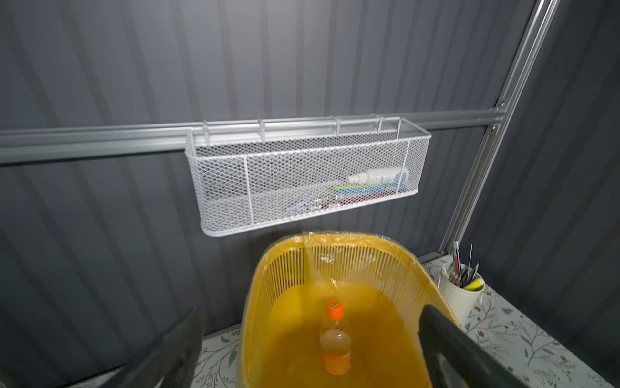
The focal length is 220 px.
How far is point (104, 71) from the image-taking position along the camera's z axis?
27.9 centimetres

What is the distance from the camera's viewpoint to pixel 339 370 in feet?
1.400

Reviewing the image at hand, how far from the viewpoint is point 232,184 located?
0.898 ft

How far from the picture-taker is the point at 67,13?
9.72 inches

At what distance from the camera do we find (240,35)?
1.031 feet

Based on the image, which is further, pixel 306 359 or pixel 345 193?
pixel 306 359

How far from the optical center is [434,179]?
63.9 cm

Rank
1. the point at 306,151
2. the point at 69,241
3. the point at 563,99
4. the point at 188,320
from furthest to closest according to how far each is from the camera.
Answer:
the point at 563,99, the point at 69,241, the point at 306,151, the point at 188,320

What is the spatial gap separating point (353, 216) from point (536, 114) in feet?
1.715

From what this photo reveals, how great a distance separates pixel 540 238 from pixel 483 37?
50.4 cm

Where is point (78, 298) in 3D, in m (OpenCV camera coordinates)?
(-0.414, 0.175, 0.387)

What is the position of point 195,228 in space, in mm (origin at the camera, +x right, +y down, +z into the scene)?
(-220, 62, 418)

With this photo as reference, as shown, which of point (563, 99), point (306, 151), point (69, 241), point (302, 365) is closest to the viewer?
point (306, 151)

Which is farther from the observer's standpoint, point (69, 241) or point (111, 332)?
point (111, 332)

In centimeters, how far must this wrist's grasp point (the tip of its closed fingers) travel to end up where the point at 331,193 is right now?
27.1

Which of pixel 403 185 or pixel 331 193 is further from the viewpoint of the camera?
pixel 403 185

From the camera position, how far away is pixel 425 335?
0.280 ft

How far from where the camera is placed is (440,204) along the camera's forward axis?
70.8 centimetres

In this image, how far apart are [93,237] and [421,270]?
1.713 feet

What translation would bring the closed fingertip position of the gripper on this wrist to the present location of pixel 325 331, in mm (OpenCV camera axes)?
(31, 204, 338)

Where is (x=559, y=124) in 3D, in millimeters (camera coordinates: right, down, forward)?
(594, -155, 517)

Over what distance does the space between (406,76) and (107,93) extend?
0.509m

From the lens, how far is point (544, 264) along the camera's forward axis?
58.1 cm

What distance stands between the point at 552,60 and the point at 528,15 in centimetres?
11.2

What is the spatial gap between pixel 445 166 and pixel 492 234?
27.5cm

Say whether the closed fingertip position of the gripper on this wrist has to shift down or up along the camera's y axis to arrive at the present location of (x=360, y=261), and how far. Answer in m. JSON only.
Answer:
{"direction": "down", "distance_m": 0.064}

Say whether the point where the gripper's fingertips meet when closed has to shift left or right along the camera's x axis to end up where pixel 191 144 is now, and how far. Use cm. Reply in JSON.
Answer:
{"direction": "left", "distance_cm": 16.8}
